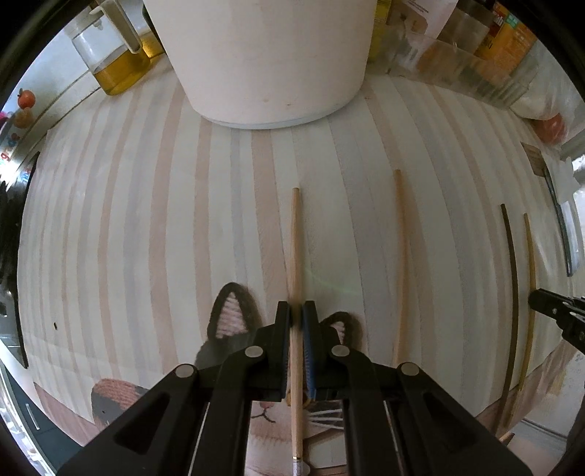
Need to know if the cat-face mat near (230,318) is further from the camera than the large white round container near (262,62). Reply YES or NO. YES
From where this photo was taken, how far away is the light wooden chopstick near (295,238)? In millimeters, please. 137 mm
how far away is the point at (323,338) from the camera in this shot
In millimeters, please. 86 mm
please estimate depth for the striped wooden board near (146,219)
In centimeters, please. 14.1 cm
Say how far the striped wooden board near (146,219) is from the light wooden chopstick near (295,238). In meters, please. 0.113 m
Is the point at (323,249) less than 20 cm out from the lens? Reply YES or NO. YES
